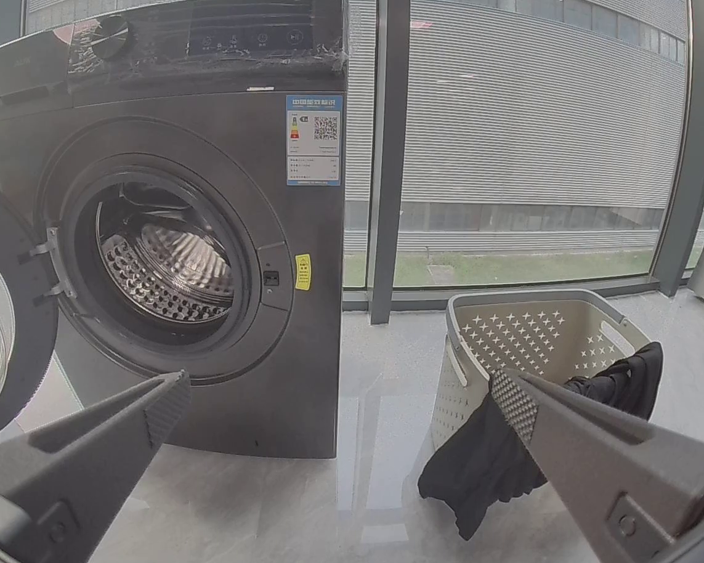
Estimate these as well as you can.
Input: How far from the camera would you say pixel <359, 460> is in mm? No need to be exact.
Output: 689 mm
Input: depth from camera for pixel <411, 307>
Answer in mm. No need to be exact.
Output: 1201 mm
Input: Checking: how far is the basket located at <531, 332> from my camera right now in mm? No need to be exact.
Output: 693 mm
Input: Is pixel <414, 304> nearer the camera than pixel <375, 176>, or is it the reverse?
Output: Pixel <375, 176>
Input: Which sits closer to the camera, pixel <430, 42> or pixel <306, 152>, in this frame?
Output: Pixel <306, 152>
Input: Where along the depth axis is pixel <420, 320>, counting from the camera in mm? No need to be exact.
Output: 1165 mm
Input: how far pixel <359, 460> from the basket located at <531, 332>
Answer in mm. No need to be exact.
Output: 474 mm
